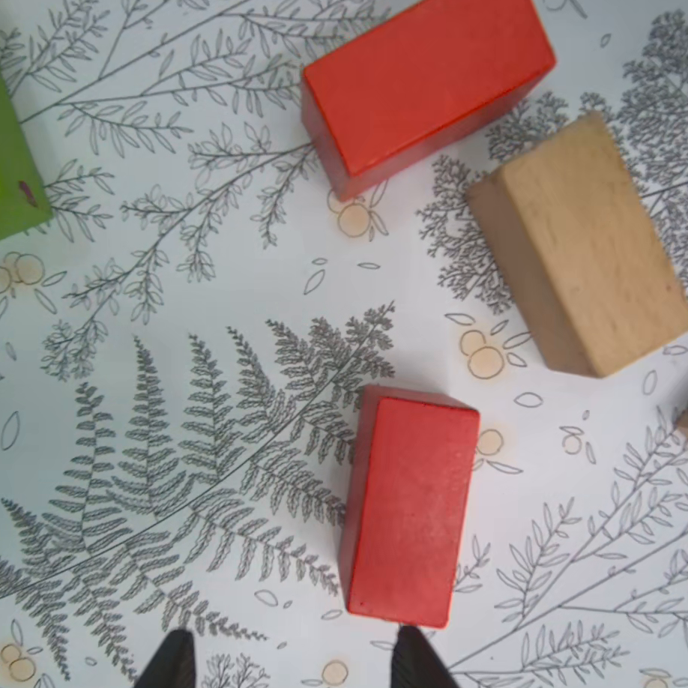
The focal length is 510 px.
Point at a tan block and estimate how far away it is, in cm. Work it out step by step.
Pixel: (565, 222)
Endpoints: (530, 150), (631, 361)
Size in the image = sqrt((631 - 530)**2 + (361 - 150)**2) = 234 px
True size ~ 5.8 cm
Distance = focal length * true size / size in the image = 510 * 5.8 / 234 = 12.6 cm
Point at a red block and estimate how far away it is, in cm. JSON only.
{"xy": [445, 66], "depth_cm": 12.9}
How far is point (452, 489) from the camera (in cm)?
13.7
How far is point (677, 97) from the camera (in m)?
0.155
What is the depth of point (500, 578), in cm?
16.6
